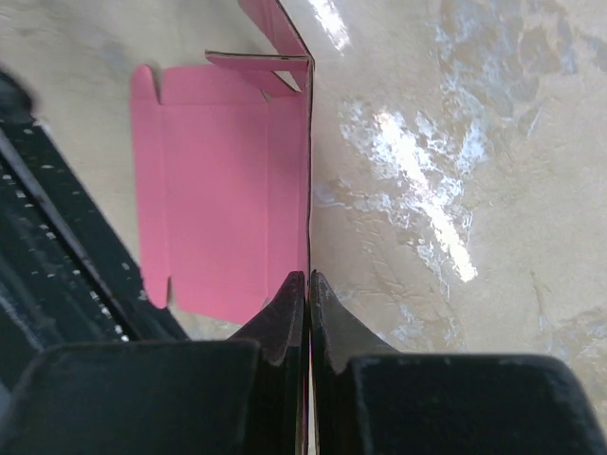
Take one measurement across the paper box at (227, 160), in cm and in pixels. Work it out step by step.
True size ≈ 12.0 cm
Edges: (134, 158), (309, 162)
Size in the image = √((309 - 134)² + (162 - 158)²) = 175 px
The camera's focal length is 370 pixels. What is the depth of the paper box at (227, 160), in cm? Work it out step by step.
Depth = focal length · true size / size in the image = 370 · 12.0 / 175 = 25.4 cm
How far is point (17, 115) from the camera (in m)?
0.253
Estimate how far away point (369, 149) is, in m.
0.240
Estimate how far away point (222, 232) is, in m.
0.254
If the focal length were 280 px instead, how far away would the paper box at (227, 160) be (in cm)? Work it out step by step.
Depth = focal length · true size / size in the image = 280 · 12.0 / 175 = 19.2 cm
